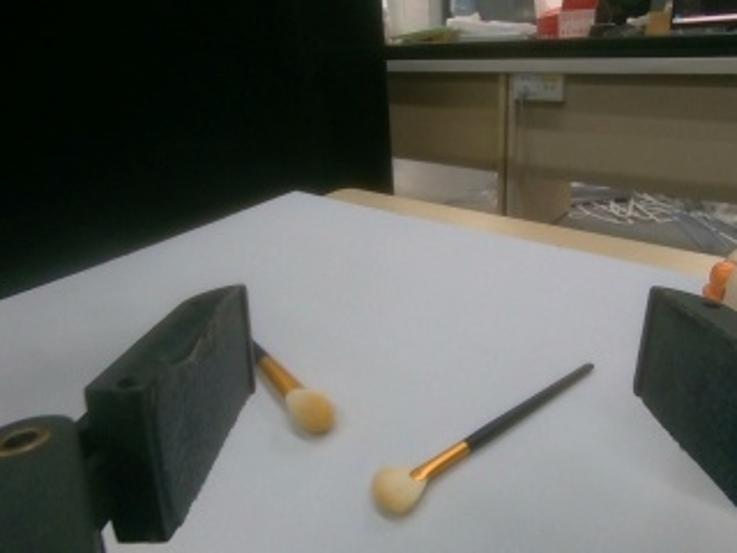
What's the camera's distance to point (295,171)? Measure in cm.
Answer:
approx. 163.7 cm
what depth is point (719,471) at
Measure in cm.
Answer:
approx. 7.7 cm
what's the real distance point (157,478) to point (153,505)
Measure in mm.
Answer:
approx. 4 mm
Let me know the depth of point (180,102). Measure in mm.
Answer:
approx. 1295 mm
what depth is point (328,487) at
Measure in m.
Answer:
approx. 0.260 m
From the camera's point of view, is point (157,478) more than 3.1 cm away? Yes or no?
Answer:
yes
